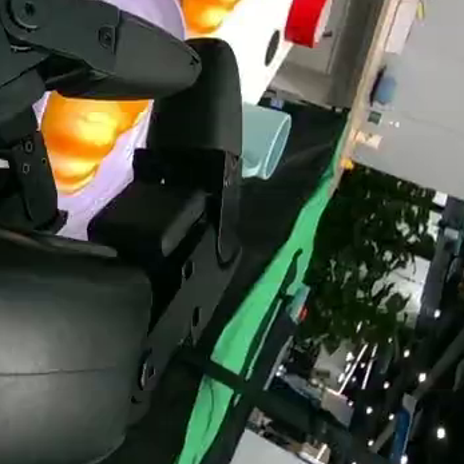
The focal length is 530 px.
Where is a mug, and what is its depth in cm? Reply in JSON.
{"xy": [266, 142], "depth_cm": 54.9}
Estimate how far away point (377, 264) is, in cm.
397.8
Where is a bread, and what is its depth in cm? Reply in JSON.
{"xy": [82, 135], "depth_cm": 31.6}
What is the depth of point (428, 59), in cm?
219.1
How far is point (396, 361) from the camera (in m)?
4.42
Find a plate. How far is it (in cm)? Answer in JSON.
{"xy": [147, 0], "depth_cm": 38.0}
